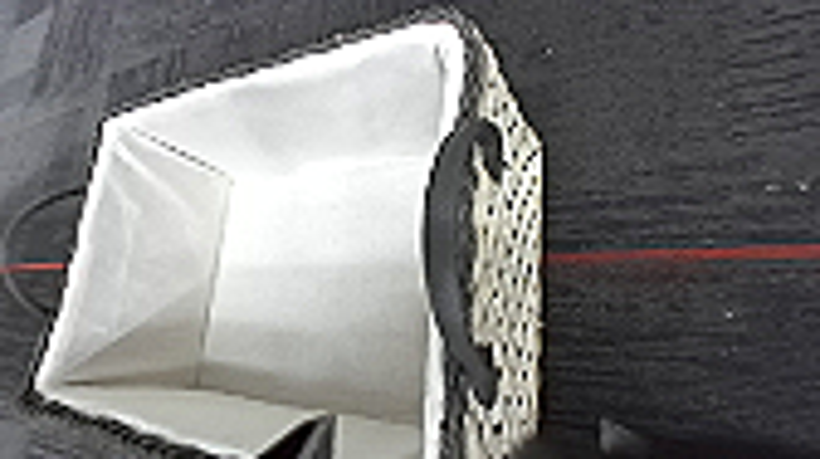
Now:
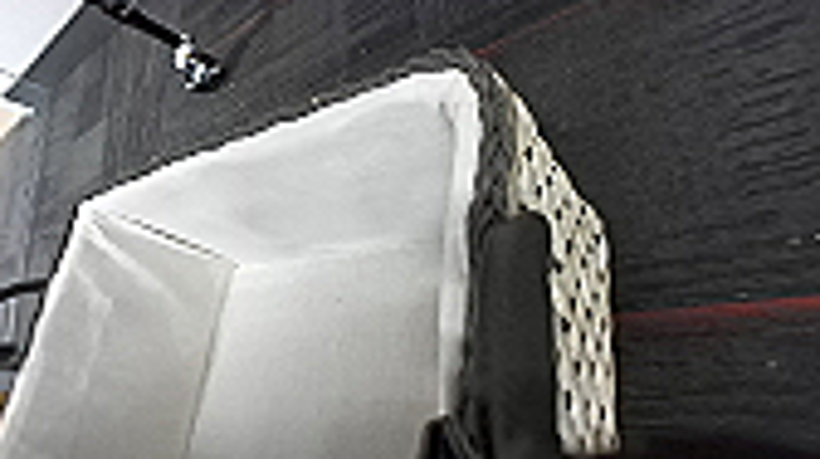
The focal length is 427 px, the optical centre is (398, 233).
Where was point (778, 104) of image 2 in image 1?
[779, 46]
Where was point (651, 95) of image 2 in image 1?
[650, 25]
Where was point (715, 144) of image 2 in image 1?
[708, 81]
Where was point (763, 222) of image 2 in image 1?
[744, 165]
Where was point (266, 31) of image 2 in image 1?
out of view
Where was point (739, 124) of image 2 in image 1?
[737, 62]
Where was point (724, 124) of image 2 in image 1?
[720, 61]
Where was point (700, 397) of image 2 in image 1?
[647, 344]
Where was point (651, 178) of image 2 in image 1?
[634, 112]
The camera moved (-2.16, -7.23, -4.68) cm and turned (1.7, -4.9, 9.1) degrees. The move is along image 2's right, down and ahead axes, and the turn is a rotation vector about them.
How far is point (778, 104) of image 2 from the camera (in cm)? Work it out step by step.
Same point in image 1: (779, 46)
Lens distortion: small
With the camera's turn undone = (779, 46) rotated by (-1.7, 4.9, -9.1) degrees = (806, -18)
Parallax in y = -18 - 104 = -122 px
Pixels from centre = -18 - 233 = -251 px
Depth = (focal length * move down - pixels from centre * move ahead) / parallax = (427 * (-7.23) - (-251) * (-4.68)) / (-122) = (-3087.21 - 1174.68) / (-122) = -4261.89 / (-122) = 34.9 cm
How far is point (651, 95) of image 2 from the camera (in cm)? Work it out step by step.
Same point in image 1: (650, 25)
Lens distortion: small
With the camera's turn undone = (650, 25) rotated by (-1.7, 4.9, -9.1) degrees = (660, -11)
Parallax in y = -11 - 95 = -106 px
Pixels from centre = -11 - 233 = -244 px
Depth = (focal length * move down - pixels from centre * move ahead) / parallax = (427 * (-7.23) - (-244) * (-4.68)) / (-106) = (-3087.21 - 1141.92) / (-106) = -4229.13 / (-106) = 39.9 cm
